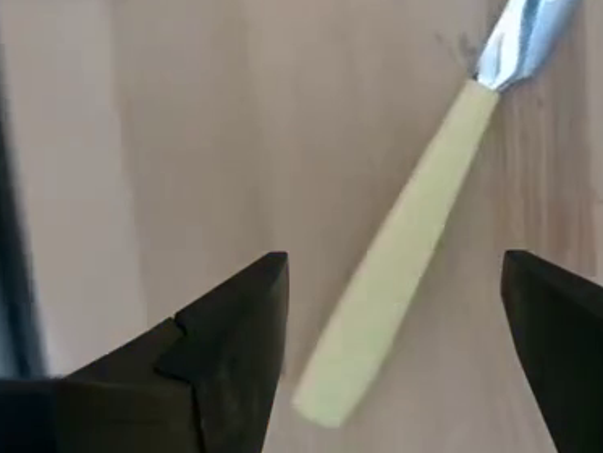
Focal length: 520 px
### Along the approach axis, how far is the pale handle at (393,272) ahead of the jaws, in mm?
35 millimeters

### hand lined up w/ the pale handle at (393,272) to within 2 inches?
yep

